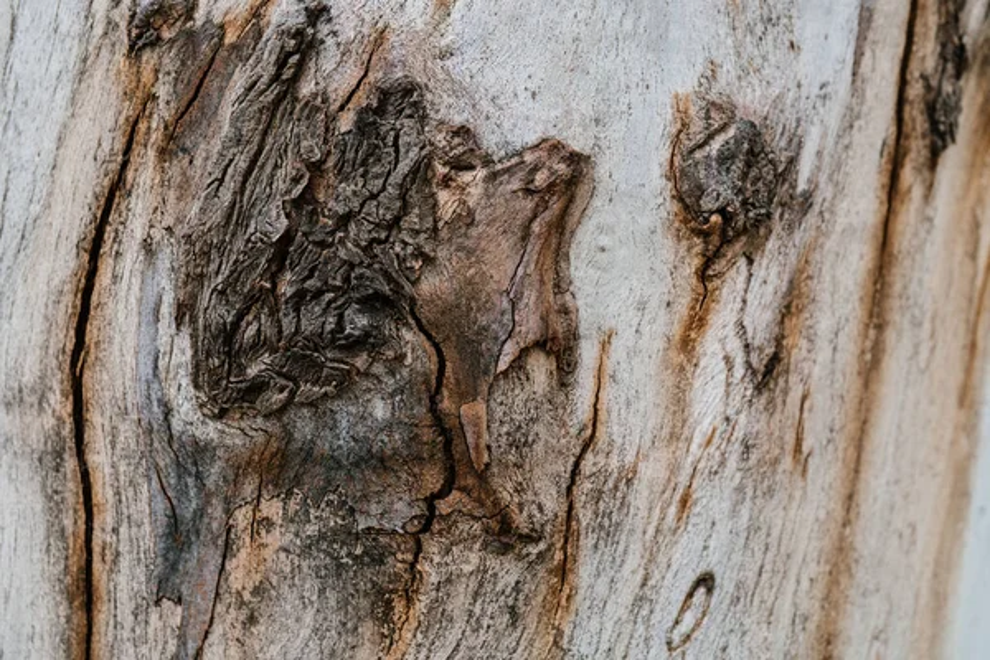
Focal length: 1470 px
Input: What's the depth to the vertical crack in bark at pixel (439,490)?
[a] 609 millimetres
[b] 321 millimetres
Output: a
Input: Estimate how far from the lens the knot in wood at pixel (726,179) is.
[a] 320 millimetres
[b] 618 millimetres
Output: b
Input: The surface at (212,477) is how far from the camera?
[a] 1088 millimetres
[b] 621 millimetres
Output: b
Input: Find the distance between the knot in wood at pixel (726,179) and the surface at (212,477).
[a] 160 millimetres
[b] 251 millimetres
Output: b
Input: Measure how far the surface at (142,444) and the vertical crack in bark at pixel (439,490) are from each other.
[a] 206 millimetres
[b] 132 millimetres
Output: b
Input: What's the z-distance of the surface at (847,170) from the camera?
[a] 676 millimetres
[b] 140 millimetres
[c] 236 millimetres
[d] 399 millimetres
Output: a
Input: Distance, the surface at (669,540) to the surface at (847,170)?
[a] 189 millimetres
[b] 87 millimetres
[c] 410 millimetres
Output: a
